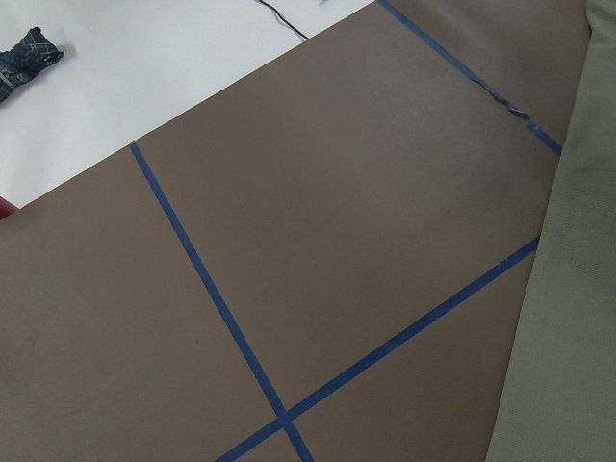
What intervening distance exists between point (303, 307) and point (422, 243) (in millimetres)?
142

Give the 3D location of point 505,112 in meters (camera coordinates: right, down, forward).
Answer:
(0.231, -0.143, 0.524)

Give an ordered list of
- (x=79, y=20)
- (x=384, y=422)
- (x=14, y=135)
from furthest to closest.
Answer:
1. (x=79, y=20)
2. (x=14, y=135)
3. (x=384, y=422)

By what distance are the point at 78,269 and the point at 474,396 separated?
447 mm

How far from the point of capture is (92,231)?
1.775 ft

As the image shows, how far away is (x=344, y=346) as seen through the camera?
1.440 ft

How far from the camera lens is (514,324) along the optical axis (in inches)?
16.66

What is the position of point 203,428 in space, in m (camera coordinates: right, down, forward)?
(-0.100, 0.186, 0.426)

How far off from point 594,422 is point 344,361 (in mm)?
219

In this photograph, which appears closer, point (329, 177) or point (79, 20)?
point (329, 177)

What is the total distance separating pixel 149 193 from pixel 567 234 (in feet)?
1.54

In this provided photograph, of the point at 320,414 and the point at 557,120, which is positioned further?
the point at 557,120

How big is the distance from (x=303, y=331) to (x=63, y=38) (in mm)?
794

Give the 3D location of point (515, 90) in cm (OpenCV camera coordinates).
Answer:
(24.7, -17.1, 53.5)

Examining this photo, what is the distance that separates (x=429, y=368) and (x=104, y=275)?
1.207 feet

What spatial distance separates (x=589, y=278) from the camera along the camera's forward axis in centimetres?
43.0

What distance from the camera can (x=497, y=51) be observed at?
1.850 ft

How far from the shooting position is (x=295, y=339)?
449mm

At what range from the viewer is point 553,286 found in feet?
1.42

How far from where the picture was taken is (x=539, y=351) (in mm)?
409

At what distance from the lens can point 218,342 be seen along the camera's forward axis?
1.508ft

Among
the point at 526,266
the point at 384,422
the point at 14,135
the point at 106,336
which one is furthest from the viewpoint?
the point at 14,135

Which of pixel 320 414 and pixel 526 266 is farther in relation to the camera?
pixel 526 266
